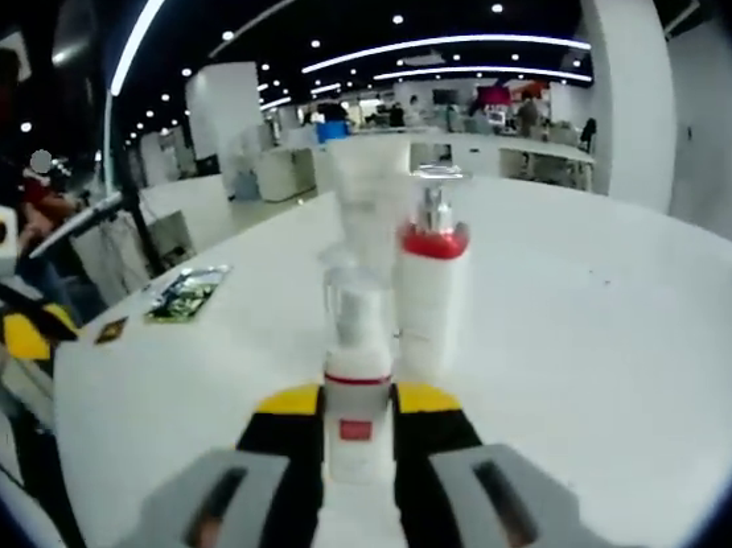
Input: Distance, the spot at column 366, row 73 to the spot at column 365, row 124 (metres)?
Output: Roughly 1.22 m.
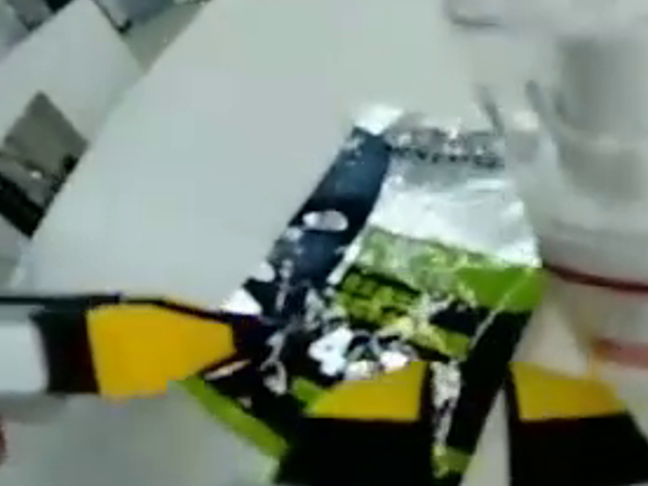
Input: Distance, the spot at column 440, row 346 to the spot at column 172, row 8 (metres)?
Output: Roughly 4.17 m.
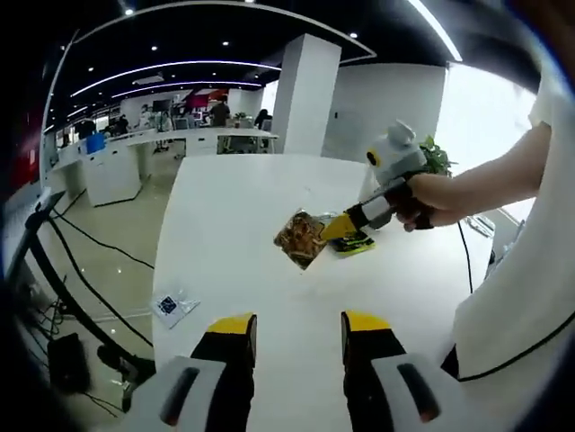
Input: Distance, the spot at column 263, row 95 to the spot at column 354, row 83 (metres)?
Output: Roughly 3.59 m.
